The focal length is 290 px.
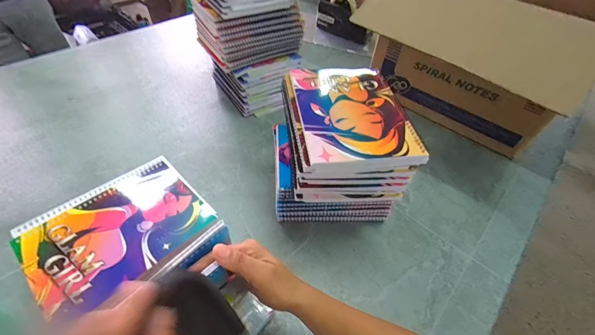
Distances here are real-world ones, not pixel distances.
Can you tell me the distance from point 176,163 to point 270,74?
296 mm

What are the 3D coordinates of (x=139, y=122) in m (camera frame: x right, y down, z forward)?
(-0.379, -0.108, 0.689)

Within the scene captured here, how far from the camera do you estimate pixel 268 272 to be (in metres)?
0.277

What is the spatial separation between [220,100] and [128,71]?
324mm

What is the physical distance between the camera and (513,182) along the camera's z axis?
610 mm

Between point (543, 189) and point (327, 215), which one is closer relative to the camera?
point (327, 215)

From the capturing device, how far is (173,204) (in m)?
0.393

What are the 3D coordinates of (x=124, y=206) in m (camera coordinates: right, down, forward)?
(-0.235, 0.052, 0.388)

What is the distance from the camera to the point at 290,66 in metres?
0.693

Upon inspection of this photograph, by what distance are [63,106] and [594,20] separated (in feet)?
3.618

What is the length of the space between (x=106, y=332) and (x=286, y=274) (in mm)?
159

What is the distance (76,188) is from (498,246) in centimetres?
79.1

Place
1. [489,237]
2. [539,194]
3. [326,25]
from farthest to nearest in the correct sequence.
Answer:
1. [326,25]
2. [539,194]
3. [489,237]

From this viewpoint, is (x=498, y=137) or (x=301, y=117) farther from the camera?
(x=498, y=137)

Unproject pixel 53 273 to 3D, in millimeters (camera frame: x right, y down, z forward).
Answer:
(-276, 120, 324)

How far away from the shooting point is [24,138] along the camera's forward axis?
62.2 centimetres

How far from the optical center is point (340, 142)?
1.153 ft

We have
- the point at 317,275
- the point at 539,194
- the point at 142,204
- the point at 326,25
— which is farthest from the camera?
the point at 326,25

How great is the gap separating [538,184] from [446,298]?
386mm

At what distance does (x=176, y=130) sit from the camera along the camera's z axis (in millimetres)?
666

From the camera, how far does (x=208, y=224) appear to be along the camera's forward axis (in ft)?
1.230

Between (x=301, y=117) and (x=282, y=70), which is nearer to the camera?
(x=301, y=117)

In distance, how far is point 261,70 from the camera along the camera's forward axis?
661 mm
